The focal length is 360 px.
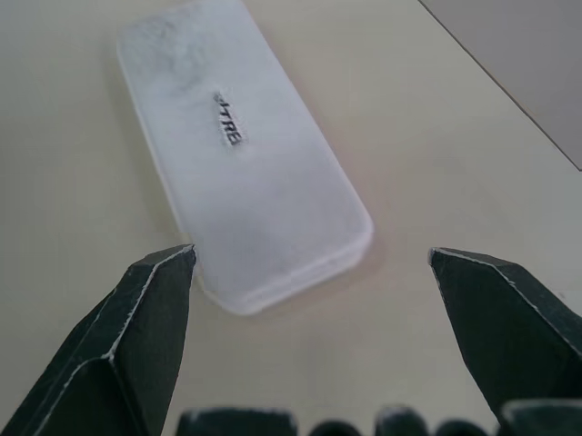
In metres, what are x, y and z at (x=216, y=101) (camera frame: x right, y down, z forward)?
(-0.041, -0.067, 0.207)

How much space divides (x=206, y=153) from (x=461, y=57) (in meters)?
0.188

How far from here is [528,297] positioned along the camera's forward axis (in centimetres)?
6.5

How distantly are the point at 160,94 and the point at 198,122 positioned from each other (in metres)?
0.033

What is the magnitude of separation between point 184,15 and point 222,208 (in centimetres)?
14.3

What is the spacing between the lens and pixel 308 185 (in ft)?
0.636

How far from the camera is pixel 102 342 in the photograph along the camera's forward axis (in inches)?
2.28

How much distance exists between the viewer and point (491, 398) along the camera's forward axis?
0.075 metres

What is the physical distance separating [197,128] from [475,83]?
7.23 inches

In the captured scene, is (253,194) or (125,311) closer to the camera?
(125,311)

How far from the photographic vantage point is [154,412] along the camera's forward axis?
6.7cm

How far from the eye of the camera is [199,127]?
0.201 meters

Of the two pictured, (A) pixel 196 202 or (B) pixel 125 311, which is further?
(A) pixel 196 202

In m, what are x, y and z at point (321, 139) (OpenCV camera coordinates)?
(0.019, -0.044, 0.203)

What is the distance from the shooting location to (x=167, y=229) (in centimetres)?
18.9

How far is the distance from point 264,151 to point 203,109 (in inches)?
1.75

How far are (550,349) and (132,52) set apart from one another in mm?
256

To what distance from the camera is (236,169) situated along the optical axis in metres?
0.193

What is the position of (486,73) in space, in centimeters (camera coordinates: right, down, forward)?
(13.5, -9.9, 24.3)

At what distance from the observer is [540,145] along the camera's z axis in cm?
21.9
